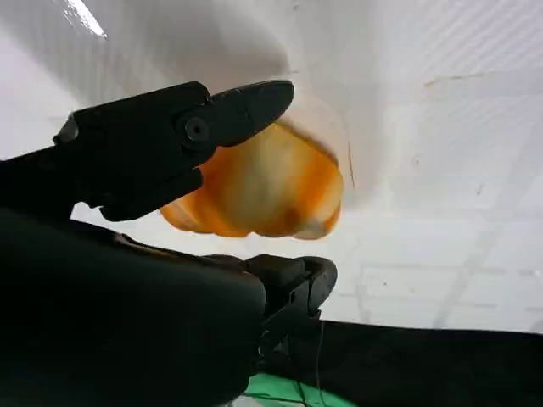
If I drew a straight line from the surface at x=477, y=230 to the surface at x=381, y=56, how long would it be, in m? Straight line: 0.148 meters.
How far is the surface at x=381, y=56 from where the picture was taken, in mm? Estimated at 124 millimeters.
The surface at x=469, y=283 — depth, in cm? 29.2 centimeters, roughly.
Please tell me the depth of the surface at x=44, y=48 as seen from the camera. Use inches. Roughly 6.3 inches from the viewpoint.
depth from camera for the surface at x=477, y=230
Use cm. The surface at x=477, y=230 sits about 21.4 centimeters away.
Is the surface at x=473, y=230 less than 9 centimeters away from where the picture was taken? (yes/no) no
